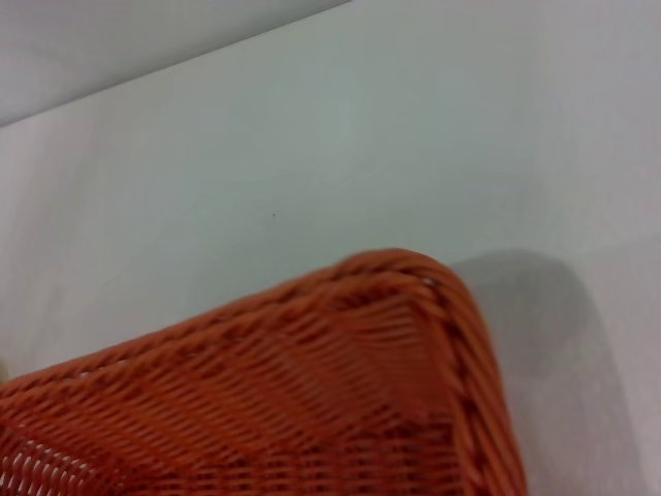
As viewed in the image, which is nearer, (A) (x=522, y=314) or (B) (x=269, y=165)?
(A) (x=522, y=314)

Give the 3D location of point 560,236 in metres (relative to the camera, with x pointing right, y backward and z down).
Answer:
(0.104, -0.294, -0.006)

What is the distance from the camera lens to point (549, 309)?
0.930ft

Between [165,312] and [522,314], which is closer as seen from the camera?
[522,314]

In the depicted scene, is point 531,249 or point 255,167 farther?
point 255,167

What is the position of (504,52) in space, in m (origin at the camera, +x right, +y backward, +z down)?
(0.092, -0.346, -0.108)

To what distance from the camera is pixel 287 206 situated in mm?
380

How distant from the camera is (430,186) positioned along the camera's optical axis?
0.34 m

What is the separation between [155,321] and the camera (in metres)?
0.40

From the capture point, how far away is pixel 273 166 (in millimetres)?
399

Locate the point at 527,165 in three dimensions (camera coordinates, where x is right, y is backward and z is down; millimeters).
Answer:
(95, -314, -42)

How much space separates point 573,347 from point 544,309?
21 millimetres

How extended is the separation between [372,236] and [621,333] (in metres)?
0.13

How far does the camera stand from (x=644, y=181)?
0.28 metres

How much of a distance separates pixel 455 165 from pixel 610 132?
0.248 ft

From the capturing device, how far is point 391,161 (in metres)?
0.35

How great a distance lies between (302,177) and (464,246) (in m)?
0.12

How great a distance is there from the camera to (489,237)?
0.31 metres

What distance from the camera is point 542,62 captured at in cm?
33.2

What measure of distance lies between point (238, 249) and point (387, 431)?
15.3 cm

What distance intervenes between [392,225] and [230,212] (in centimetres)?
11.9
